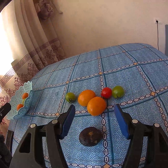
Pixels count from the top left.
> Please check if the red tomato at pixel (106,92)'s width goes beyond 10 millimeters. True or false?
true
